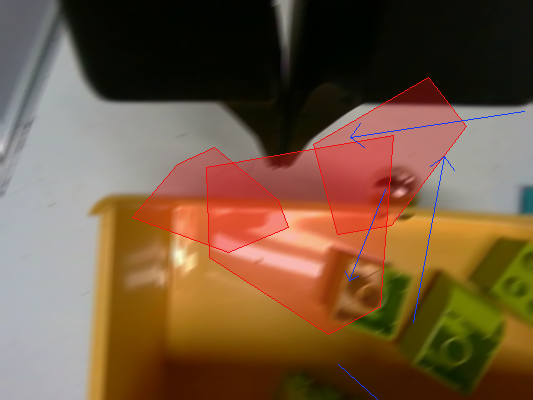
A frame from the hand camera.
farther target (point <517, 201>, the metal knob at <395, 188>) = Point <517, 201>
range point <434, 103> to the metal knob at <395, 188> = 4.3 in
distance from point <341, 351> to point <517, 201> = 9.0 in
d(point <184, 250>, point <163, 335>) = 1.7 in
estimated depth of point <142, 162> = 10.7 in
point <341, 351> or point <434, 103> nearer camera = Point <434, 103>
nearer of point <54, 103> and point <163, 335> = Point <163, 335>
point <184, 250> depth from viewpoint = 6.8 in
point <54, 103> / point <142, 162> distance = 3.6 in
